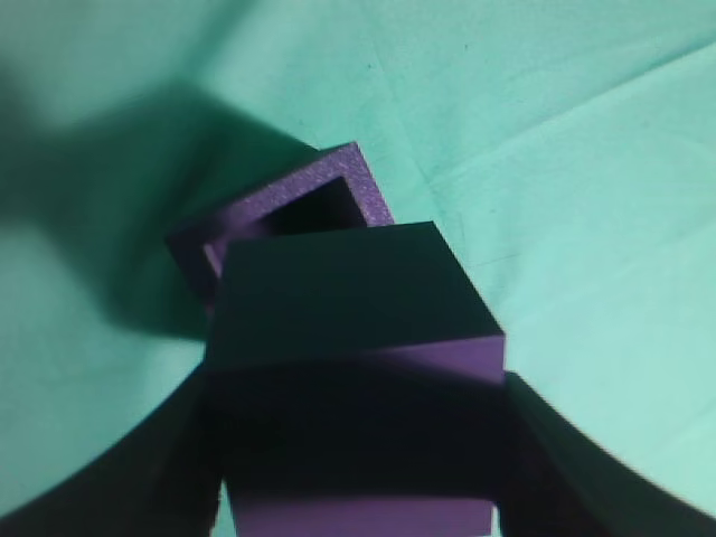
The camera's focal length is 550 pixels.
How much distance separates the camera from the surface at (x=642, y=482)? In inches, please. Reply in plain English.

Seen from the camera, the surface at (x=642, y=482) lies at a depth of 3.0 inches.

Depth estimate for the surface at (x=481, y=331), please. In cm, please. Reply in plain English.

The surface at (x=481, y=331) sits 10.0 centimeters from the camera.

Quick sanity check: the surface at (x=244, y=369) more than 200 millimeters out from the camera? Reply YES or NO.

NO.

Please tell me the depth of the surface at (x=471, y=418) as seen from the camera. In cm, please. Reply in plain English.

In this image, the depth of the surface at (x=471, y=418) is roughly 10.4 centimeters.

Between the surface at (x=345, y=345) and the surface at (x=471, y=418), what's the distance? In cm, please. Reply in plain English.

The distance separating the surface at (x=345, y=345) and the surface at (x=471, y=418) is roughly 2.9 centimeters.

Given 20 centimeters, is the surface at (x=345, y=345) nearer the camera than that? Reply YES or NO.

YES.

